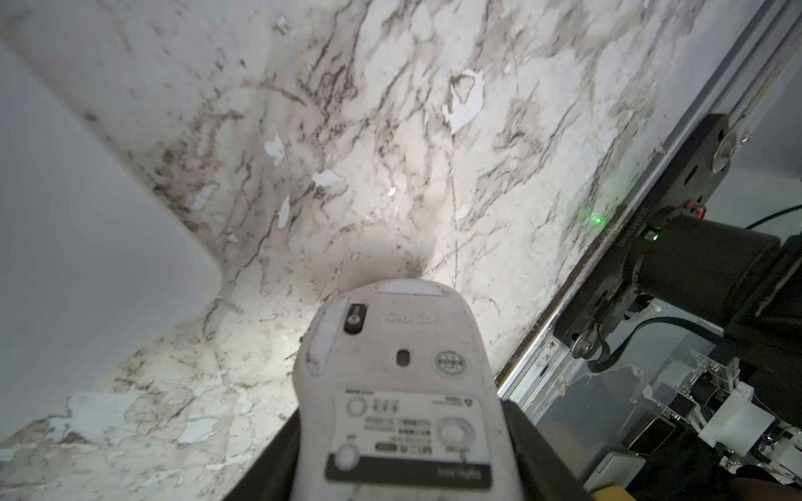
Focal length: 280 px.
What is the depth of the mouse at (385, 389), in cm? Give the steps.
True span ≈ 5.3 cm
Edge pixels: (295, 389), (495, 389)
Span in the image = 495 - 295 = 200 px
Distance = focal length · true span / span in the image = 280 · 5.3 / 200 = 7.4 cm
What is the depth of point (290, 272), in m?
0.120
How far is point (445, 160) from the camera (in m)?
0.133
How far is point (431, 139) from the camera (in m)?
0.125
